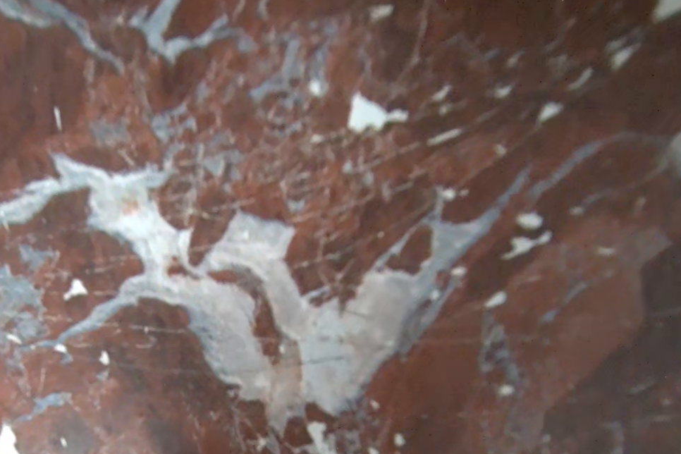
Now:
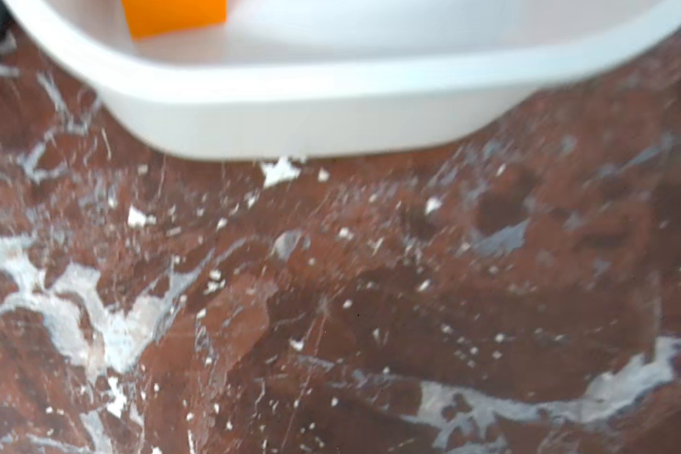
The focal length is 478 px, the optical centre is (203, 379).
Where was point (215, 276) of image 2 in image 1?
[529, 224]
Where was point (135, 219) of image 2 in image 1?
[363, 118]
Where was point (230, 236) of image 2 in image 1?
[567, 138]
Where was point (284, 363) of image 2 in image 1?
[670, 393]
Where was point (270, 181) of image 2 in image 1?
[669, 7]
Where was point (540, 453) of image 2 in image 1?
out of view
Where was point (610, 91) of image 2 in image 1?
out of view
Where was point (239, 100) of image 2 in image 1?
out of view
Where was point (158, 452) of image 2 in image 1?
out of view
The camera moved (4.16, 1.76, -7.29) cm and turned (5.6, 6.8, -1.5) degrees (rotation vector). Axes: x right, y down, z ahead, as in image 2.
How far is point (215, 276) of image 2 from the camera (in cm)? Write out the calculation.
Same point in image 1: (529, 224)
Lens distortion: small, but non-square pixels can throw off triangulation
Depth: about 16.2 cm
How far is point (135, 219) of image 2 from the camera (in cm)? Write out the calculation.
Same point in image 1: (363, 118)
Lens distortion: small, but non-square pixels can throw off triangulation
Depth: about 16.2 cm
